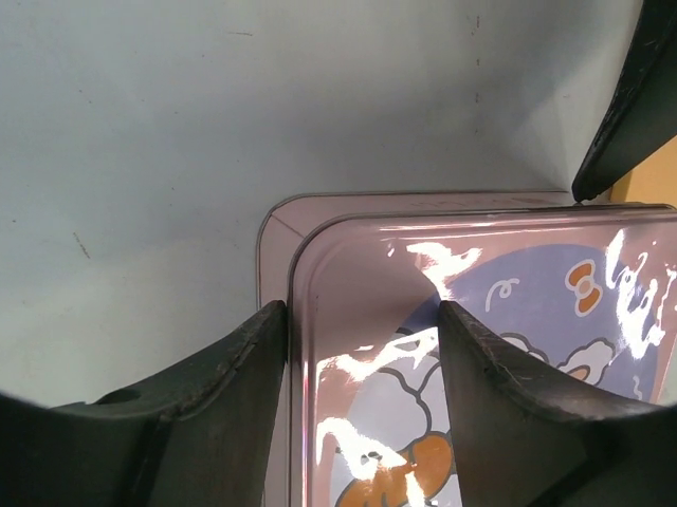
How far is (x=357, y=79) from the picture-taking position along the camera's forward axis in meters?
0.180

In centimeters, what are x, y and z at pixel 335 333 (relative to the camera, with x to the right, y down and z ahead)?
(-0.1, 2.4, 13.5)

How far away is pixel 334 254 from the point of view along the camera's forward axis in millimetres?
127

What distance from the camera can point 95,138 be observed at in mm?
152

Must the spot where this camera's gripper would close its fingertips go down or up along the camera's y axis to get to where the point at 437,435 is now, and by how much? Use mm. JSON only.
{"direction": "down", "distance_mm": 49}

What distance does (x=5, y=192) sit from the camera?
14.7cm

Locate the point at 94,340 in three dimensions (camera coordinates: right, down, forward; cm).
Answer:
(-8.7, 3.1, 16.8)

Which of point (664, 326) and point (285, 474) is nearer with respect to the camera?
point (285, 474)

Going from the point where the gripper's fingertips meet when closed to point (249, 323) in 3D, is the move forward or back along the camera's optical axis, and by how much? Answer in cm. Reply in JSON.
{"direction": "back", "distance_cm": 2.8}

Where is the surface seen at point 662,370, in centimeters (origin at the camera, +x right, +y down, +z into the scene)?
(15.8, 5.7, 20.9)

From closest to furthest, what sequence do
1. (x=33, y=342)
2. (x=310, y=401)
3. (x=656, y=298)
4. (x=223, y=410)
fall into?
(x=223, y=410), (x=310, y=401), (x=33, y=342), (x=656, y=298)

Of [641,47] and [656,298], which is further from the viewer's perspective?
[656,298]

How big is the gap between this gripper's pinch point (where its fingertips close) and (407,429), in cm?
4.8

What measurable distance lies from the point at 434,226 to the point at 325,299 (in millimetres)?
40

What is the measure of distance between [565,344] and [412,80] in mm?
126

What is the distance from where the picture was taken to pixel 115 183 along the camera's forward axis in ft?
0.517

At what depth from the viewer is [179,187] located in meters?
0.166

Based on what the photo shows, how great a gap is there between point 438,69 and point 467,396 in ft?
0.472

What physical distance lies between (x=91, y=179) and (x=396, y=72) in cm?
12.0

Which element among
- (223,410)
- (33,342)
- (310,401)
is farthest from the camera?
(33,342)

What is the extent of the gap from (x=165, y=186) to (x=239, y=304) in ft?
0.176

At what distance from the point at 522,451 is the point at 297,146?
0.455 feet

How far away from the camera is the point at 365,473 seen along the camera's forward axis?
0.511 feet

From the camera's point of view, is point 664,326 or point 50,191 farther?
point 664,326

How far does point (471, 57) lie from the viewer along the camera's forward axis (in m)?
0.197

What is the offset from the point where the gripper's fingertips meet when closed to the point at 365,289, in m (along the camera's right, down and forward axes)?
(0.000, -0.007, -0.015)

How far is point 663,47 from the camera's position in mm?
158
